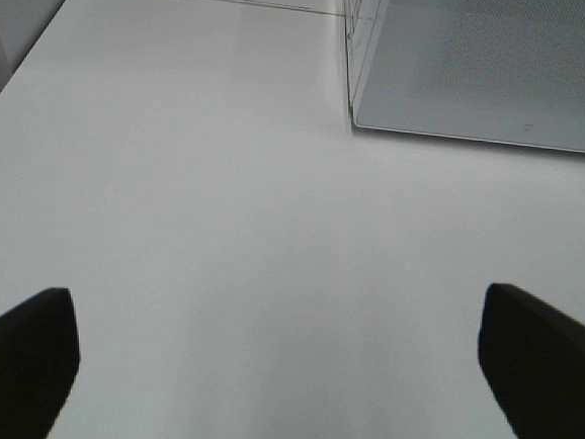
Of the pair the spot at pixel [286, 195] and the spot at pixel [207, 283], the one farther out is the spot at pixel [286, 195].
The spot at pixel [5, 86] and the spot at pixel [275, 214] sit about 12.4 inches from each other.
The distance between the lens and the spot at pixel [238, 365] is 13.4 inches.
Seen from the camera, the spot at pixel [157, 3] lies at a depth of 25.0 inches.
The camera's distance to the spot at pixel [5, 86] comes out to 19.6 inches.
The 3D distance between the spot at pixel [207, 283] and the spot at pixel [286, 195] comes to 4.5 inches.
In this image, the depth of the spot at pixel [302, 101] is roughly 21.2 inches.
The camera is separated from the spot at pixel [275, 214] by 16.9 inches.
